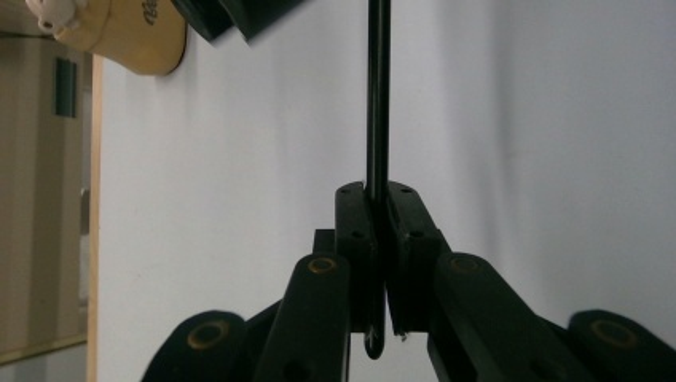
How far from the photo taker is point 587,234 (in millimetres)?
126

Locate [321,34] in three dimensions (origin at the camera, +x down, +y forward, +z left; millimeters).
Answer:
(-93, 205, 10)

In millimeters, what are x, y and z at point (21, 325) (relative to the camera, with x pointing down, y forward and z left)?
(430, 1095, 1009)

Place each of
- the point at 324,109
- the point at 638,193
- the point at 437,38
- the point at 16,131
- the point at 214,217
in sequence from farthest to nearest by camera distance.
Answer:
1. the point at 16,131
2. the point at 214,217
3. the point at 324,109
4. the point at 437,38
5. the point at 638,193

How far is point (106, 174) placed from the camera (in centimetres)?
39.3

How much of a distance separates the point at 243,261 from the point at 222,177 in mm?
65

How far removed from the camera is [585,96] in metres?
0.127

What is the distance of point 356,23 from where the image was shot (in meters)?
0.190

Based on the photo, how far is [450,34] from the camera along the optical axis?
15.8 cm

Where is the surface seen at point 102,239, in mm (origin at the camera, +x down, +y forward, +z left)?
(56, 392, 269)

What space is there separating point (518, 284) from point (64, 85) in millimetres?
1618

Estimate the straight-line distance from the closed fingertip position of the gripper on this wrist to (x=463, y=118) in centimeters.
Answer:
7.3

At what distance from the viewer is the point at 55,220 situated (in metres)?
1.195

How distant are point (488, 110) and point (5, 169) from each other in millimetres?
1494

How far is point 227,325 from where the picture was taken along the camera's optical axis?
0.058 metres

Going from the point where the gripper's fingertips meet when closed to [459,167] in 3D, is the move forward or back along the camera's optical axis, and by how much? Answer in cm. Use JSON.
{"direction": "forward", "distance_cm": 4.0}

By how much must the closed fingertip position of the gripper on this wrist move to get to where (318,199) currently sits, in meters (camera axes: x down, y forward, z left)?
(-0.002, 0.089, 0.022)

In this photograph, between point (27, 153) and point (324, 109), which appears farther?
point (27, 153)

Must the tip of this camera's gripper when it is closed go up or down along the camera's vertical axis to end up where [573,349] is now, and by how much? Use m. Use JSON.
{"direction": "down", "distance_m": 0.019}

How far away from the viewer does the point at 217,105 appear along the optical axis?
26.6 centimetres

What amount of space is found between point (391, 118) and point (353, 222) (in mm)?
105

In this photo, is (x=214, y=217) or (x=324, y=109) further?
(x=214, y=217)

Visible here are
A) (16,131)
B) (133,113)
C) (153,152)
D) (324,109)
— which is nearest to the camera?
(324,109)

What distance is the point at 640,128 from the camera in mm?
118

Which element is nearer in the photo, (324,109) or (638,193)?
(638,193)

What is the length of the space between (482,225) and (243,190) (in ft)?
0.530

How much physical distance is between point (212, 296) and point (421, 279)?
8.91 inches
